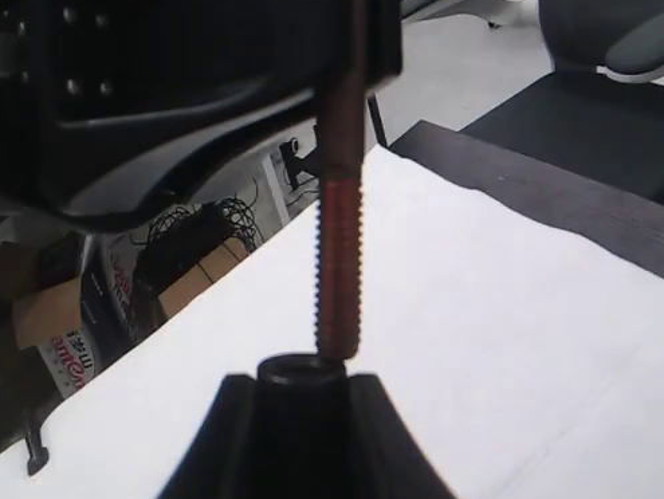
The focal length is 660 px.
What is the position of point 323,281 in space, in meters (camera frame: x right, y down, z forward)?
(-0.001, 0.005, 0.103)

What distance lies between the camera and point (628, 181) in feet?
3.091

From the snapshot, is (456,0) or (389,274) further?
(456,0)

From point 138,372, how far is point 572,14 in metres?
1.006

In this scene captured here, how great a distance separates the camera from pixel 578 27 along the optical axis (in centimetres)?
118.6

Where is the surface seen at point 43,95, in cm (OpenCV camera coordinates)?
(-5.3, -2.8, 11.9)

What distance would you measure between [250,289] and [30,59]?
47.9 centimetres

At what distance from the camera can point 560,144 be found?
1.064 m

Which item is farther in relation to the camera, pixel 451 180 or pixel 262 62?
pixel 451 180

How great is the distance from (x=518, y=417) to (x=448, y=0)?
93.4 centimetres

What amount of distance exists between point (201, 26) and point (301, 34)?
0.022m

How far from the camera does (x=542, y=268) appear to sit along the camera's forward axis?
1.604 ft

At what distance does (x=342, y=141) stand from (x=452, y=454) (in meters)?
0.330

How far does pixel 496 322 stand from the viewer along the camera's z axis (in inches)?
18.15

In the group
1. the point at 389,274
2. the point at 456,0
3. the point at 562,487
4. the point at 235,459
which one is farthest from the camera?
the point at 456,0

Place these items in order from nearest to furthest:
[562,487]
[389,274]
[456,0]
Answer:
[562,487]
[389,274]
[456,0]

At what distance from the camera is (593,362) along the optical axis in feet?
1.347

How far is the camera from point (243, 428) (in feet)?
0.327

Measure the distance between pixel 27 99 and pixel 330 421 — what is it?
0.264ft

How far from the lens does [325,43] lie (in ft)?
0.314

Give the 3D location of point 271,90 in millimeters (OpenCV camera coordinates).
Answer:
(-10, -25, 104)

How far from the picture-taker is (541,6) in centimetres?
124.8
